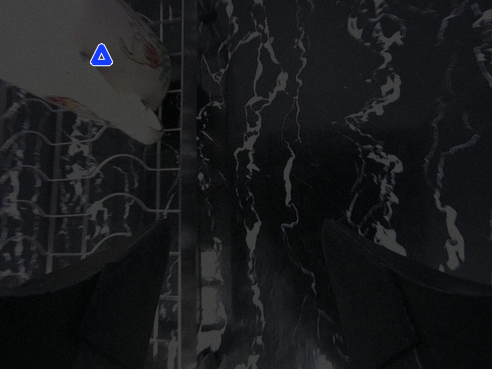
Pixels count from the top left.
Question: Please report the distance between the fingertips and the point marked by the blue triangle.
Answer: roughly 16.1 centimeters

